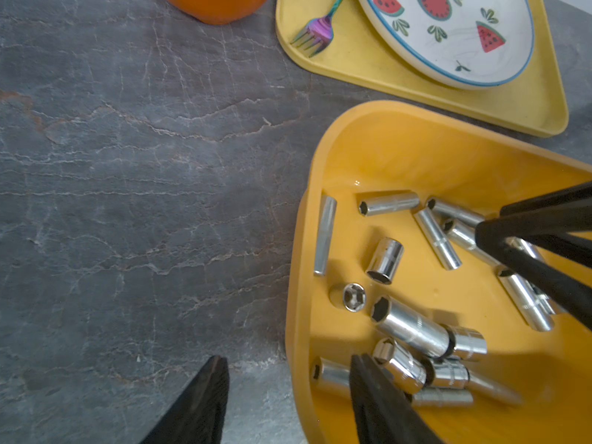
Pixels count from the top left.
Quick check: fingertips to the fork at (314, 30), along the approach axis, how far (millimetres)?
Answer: I'd say 182 mm.
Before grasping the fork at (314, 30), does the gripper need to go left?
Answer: Nope
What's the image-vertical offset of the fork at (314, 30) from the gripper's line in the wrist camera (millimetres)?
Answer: Target offset 129 mm up.
